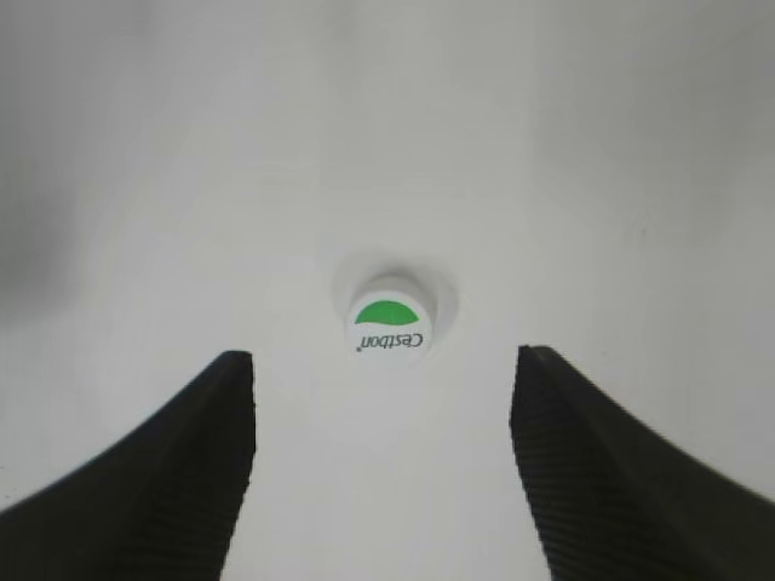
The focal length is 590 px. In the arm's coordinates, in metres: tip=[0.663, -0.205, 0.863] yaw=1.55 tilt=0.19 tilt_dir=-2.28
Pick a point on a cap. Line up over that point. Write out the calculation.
Cap: at (390, 324)
Going straight down, the gripper lands at: (410, 289)
Error right in the picture ≈ -0.006 m
Error up in the picture ≈ -0.010 m
Picture right, in the arm's axes = (cos(yaw), sin(yaw)) = (cos(1.55), sin(1.55)) = (0.021, 1.000)
Picture up, in the arm's axes = (-sin(yaw), cos(yaw)) = (-1.000, 0.021)
Move = error right × picture right + error up × picture up = -0.006 × (0.021, 1.000) + (-0.010) × (-1.000, 0.021) = (0.010, -0.006) m
Target = tip + move = (0.663, -0.205) + (0.010, -0.006) = (0.673, -0.211) m
Length of the move = √(0.010² + (-0.006)²) = 0.012 m
Lined up before the move (within 0.02 m)? 0.012 < 0.02, so yes
